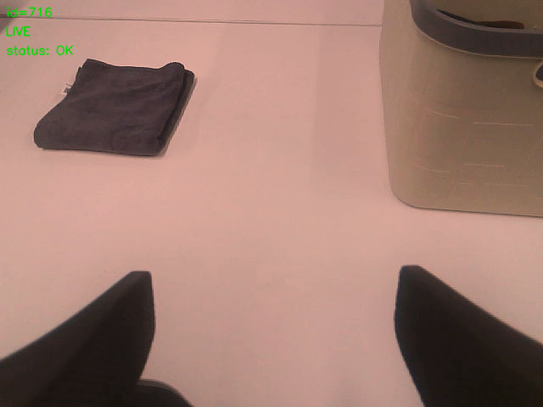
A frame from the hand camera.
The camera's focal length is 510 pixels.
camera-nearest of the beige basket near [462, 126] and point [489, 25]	The beige basket near [462, 126].
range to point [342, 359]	382 millimetres.
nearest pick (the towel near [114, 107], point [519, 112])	Point [519, 112].
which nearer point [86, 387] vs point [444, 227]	Point [86, 387].
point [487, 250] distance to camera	447 millimetres.
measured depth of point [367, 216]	479 millimetres.
